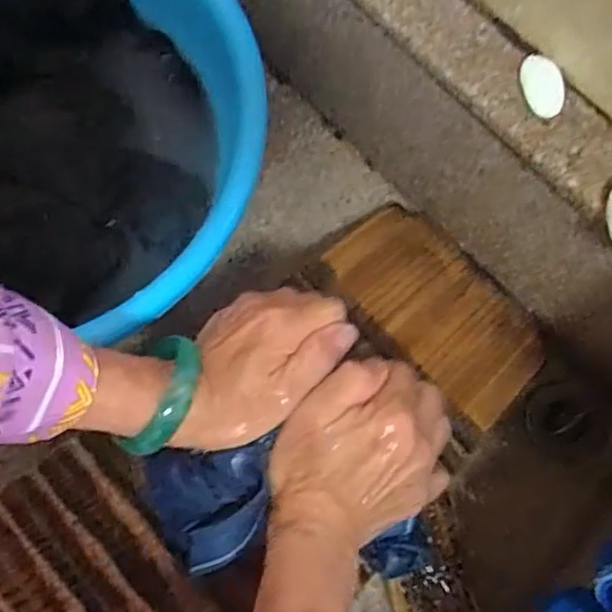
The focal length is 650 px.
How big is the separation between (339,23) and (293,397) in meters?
0.266

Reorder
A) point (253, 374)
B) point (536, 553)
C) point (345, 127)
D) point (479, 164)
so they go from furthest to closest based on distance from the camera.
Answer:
point (345, 127) → point (536, 553) → point (479, 164) → point (253, 374)

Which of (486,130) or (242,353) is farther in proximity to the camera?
(486,130)

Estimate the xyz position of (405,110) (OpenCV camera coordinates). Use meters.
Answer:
(0.070, -0.138, 0.457)

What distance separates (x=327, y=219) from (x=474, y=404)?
0.191 m

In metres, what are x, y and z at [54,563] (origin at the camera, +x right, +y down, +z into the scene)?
(-0.127, 0.130, 0.328)

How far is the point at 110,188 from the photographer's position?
1.527ft

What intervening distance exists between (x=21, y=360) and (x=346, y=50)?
31.6 cm

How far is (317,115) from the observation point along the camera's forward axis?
22.00 inches

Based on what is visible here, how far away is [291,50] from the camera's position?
52.0 centimetres

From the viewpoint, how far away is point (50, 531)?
334 millimetres

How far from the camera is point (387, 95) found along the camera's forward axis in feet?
1.525

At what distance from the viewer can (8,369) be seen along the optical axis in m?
0.265

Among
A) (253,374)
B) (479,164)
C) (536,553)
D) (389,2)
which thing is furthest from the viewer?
(536,553)

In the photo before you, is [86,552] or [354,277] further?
[354,277]

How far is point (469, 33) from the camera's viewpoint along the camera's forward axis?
385 mm

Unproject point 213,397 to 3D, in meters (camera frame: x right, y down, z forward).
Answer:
(-0.045, 0.045, 0.318)

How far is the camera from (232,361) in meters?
0.324

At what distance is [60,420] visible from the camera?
11.23 inches

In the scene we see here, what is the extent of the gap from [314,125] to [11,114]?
239 millimetres

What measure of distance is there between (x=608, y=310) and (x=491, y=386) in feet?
0.348

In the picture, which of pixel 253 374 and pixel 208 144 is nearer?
pixel 253 374

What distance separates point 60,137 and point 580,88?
0.358m
